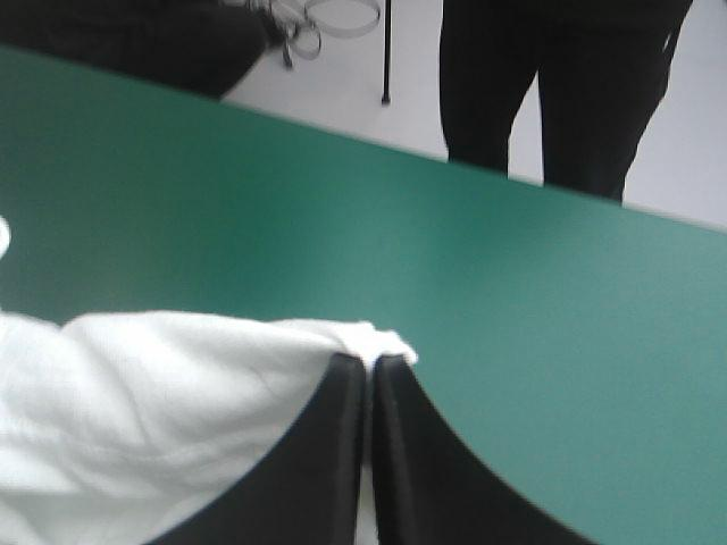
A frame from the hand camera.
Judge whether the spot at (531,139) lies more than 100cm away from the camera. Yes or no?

yes

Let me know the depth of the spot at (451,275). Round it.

Looks like 51cm.

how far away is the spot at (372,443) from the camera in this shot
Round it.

Close to 11cm.

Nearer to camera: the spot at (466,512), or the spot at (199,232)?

The spot at (466,512) is in front.

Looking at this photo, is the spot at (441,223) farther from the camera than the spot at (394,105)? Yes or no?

no

